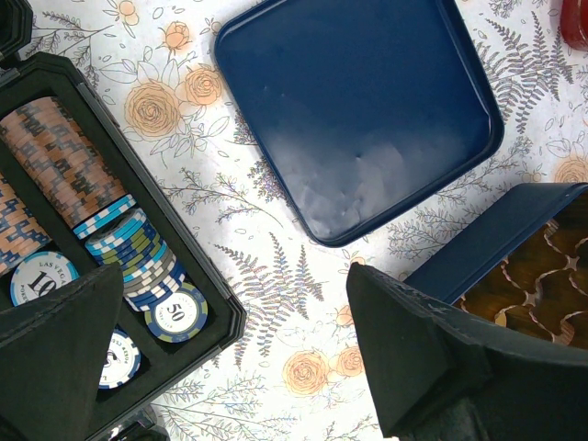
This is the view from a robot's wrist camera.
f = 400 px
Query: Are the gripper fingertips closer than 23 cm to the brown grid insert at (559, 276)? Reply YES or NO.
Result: NO
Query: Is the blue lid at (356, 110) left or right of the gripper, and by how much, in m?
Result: 0.091 m to the right
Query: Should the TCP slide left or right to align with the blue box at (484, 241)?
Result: right
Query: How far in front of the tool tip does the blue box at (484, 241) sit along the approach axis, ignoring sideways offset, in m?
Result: 0.102 m
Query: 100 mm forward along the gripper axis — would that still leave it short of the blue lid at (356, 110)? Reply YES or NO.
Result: YES
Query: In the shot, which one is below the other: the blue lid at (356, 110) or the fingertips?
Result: the fingertips
